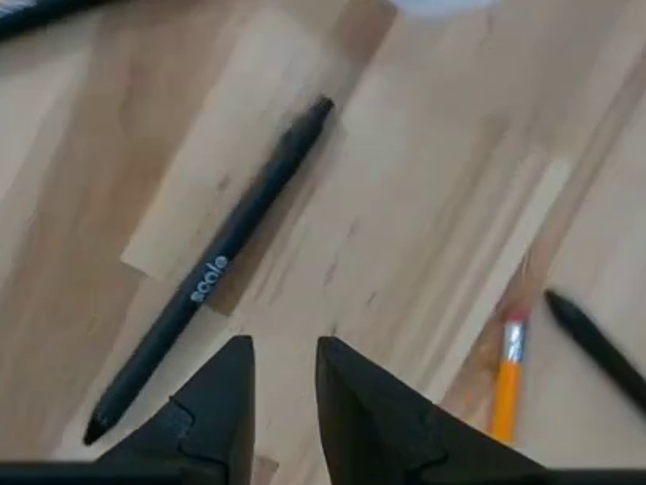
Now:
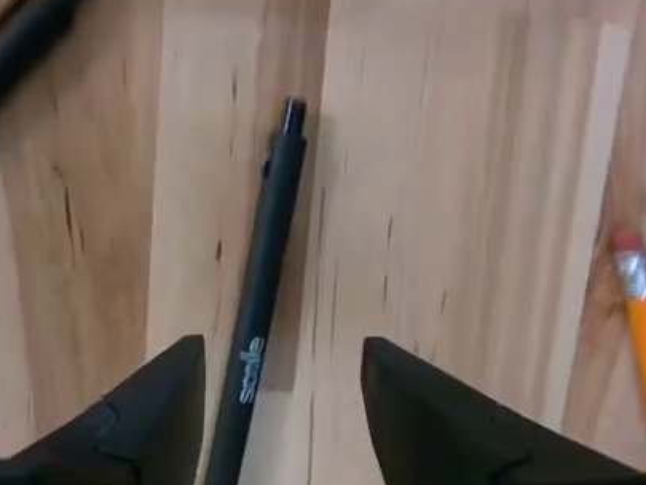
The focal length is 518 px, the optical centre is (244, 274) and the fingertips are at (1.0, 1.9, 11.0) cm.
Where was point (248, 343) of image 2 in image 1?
[215, 258]
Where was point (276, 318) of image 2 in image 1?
[243, 253]
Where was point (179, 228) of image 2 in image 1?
[202, 154]
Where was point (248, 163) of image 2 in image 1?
[272, 131]
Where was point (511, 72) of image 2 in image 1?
[478, 165]
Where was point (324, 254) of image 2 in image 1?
[297, 225]
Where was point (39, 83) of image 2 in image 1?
[154, 0]
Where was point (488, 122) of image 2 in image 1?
[451, 187]
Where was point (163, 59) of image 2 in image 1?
[246, 30]
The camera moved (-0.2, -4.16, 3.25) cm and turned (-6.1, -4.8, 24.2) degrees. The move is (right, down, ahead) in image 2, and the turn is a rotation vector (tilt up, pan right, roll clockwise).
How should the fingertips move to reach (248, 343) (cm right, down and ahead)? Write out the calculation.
Match in image 1: (215, 258)
Lens distortion: small
Corrected for the turn = (215, 258) rotated by (6.1, 4.8, -24.2) degrees = (242, 208)
Disparity in y = 208 - 343 = -135 px
Pixels from centre = 208 - 274 = -66 px
Depth = (focal length * move down - pixels from centre * move ahead) / disparity = (518 * (-4.16) - (-66) * 3.25) / (-135) = (-2154.88 - (-214.5)) / (-135) = -1940.38 / (-135) = 14.4 cm
Right of the camera = (x - centre x) * depth / focal length = (248 - 244) * 14.4 / 518 = 0.1 cm
Down from the camera = (y - centre y) * depth / focal length = (343 - 274) * 14.4 / 518 = 1.9 cm
From the fingertips = (right, down, depth) - fingertips = (0.1, 1.9, 14.4) - (1.0, 1.9, 11.0) = (-0.9, 0.0, 3.4) cm
Would the fingertips close on that exact spot? no
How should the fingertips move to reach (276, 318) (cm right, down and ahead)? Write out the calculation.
Match in image 1: (243, 253)
Lens distortion: small
Corrected for the turn = (243, 253) rotated by (6.1, 4.8, -24.2) degrees = (265, 192)
Disparity in y = 192 - 318 = -126 px
Pixels from centre = 192 - 274 = -82 px
Depth = (focal length * move down - pixels from centre * move ahead) / disparity = (518 * (-4.16) - (-82) * 3.25) / (-126) = (-2154.88 - (-266.5)) / (-126) = -1888.38 / (-126) = 15.0 cm
Right of the camera = (x - centre x) * depth / focal length = (276 - 244) * 15.0 / 518 = 0.9 cm
Down from the camera = (y - centre y) * depth / focal length = (318 - 274) * 15.0 / 518 = 1.3 cm
From the fingertips = (right, down, depth) - fingertips = (0.9, 1.3, 15.0) - (1.0, 1.9, 11.0) = (-0.1, -0.6, 4.0) cm
Would the fingertips close on that exact spot? no
